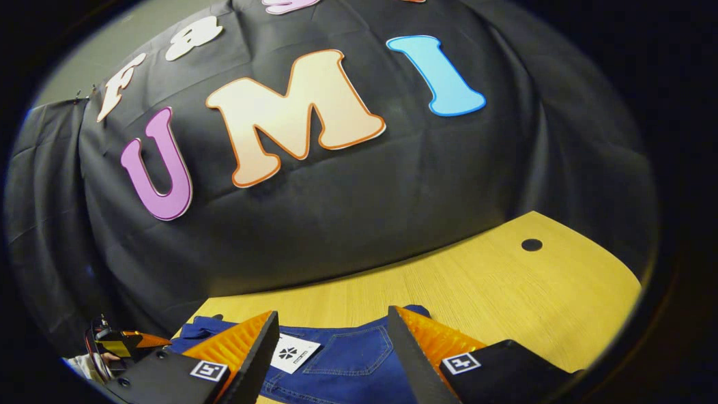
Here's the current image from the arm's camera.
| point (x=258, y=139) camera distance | 0.456 m |
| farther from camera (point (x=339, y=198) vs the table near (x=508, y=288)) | point (x=339, y=198) |
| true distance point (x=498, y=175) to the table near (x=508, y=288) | 0.336 m |
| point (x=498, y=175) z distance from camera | 0.510 m |
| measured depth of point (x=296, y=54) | 0.439 m |
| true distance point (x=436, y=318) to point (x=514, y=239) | 0.321 m |
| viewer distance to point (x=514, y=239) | 0.460 m |
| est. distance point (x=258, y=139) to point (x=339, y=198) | 0.251 m |
